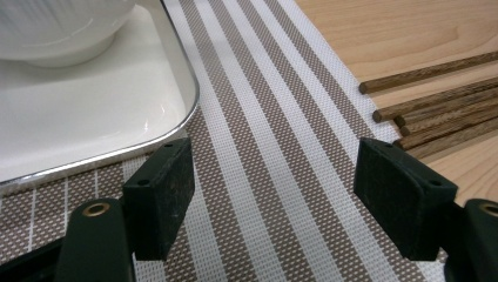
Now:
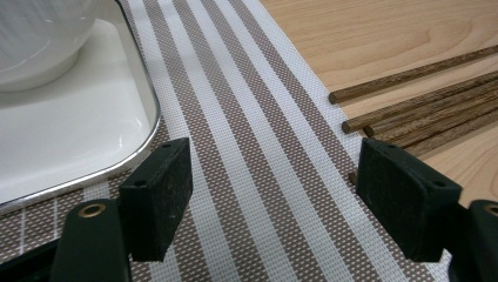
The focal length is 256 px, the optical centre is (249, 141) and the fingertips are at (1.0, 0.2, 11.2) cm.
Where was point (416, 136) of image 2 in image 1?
[448, 128]
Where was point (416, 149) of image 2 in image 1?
[448, 140]
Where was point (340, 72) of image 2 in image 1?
[369, 64]
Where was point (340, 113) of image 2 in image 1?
[370, 103]
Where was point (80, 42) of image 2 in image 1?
[118, 25]
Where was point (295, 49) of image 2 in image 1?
[324, 40]
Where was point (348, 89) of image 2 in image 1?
[379, 80]
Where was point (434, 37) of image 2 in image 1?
[462, 34]
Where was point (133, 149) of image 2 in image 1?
[159, 134]
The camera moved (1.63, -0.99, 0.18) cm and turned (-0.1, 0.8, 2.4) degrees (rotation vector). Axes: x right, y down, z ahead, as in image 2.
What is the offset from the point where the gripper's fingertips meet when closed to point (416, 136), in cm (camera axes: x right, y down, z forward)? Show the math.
Match in image 1: (448, 128)
Lens distortion: small
Without the rotation = (448, 128) rotated by (0.1, -0.8, -2.4) degrees = (442, 120)
Shift in x = 442 - 416 = 26 px
Pixels from centre = 442 - 249 = 193 px
Depth = (focal length * move right - pixels from centre * move ahead) / shift = (256 * 1.63 - 193 * 0.18) / 26 = (417.28 - 34.74) / 26 = 382.54 / 26 = 14.7 cm
Right of the camera = (x - centre x) * depth / focal length = (416 - 249) * 14.7 / 256 = 9.6 cm
Down from the camera = (y - centre y) * depth / focal length = (136 - 141) * 14.7 / 256 = -0.3 cm
From the fingertips = (right, down, depth) - fingertips = (9.6, -0.3, 14.7) - (1.0, 0.2, 11.2) = (8.6, -0.5, 3.5) cm
Is that point where the fingertips would close? no
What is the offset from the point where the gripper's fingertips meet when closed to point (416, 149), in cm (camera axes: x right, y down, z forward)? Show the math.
Match in image 1: (448, 140)
Lens distortion: small
Without the rotation = (448, 140) rotated by (0.1, -0.8, -2.4) degrees = (442, 131)
Shift in x = 442 - 416 = 26 px
Pixels from centre = 442 - 249 = 193 px
Depth = (focal length * move right - pixels from centre * move ahead) / shift = (256 * 1.63 - 193 * 0.18) / 26 = (417.28 - 34.74) / 26 = 382.54 / 26 = 14.7 cm
Right of the camera = (x - centre x) * depth / focal length = (416 - 249) * 14.7 / 256 = 9.6 cm
Down from the camera = (y - centre y) * depth / focal length = (149 - 141) * 14.7 / 256 = 0.5 cm
From the fingertips = (right, down, depth) - fingertips = (9.6, 0.5, 14.7) - (1.0, 0.2, 11.2) = (8.6, 0.3, 3.5) cm
Is that point where the fingertips would close? no
